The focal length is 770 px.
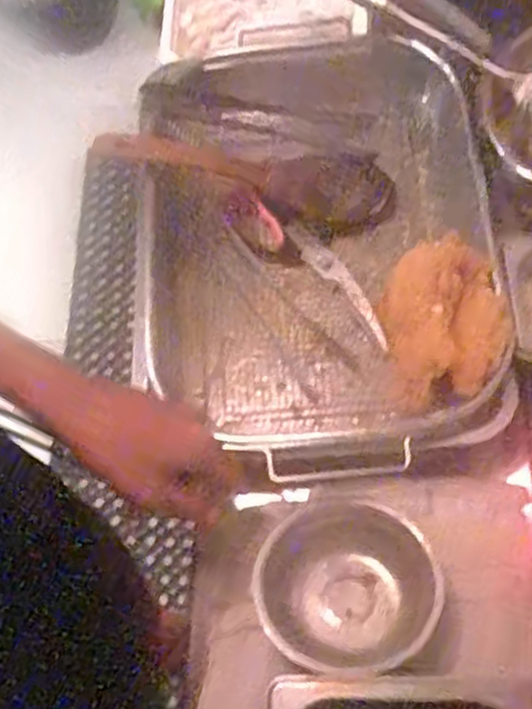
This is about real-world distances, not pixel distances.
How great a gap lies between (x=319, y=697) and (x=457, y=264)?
340 millimetres

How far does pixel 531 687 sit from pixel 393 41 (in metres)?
0.555

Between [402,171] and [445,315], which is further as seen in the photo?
[402,171]

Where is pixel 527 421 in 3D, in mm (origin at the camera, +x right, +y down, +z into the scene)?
(199, 51, 571)

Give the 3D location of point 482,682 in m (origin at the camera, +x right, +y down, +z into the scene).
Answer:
(0.150, 0.228, 0.507)

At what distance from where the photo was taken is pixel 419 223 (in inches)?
27.48

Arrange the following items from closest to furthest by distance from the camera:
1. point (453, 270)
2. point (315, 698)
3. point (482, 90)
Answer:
1. point (315, 698)
2. point (453, 270)
3. point (482, 90)

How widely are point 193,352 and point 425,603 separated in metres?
0.289

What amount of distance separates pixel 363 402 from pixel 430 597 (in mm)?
164

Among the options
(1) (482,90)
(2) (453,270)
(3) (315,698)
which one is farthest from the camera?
(1) (482,90)

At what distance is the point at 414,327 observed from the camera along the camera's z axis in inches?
24.38

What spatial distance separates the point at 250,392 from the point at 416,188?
243 millimetres

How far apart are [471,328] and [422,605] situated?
21.1 cm

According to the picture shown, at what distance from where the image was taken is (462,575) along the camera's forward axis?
0.591 metres

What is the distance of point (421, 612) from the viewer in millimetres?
546

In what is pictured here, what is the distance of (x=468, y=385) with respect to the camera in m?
0.569

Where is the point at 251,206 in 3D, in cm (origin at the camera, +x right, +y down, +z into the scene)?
(-1.3, -13.3, 72.0)

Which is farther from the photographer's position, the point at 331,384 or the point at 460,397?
the point at 331,384

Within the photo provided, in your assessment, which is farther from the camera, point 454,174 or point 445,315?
point 454,174

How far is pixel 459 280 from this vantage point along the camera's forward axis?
0.590 meters

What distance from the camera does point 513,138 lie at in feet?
2.115

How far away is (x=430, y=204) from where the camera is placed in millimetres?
694

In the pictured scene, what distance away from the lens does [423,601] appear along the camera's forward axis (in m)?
0.547
